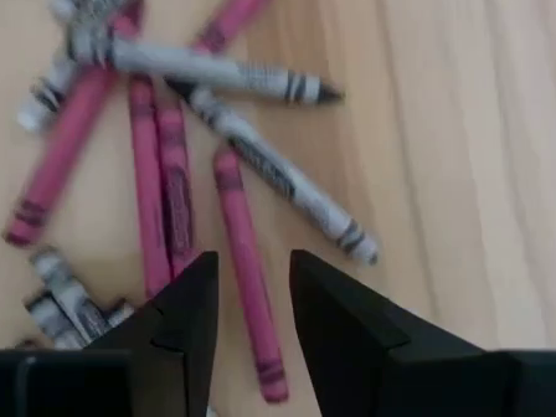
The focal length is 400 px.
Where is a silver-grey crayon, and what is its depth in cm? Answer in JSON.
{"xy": [274, 168], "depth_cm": 13.0}
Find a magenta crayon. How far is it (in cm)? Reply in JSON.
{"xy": [255, 300], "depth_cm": 12.7}
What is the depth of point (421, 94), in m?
0.141
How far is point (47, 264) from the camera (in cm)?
12.3
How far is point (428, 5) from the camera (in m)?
0.144
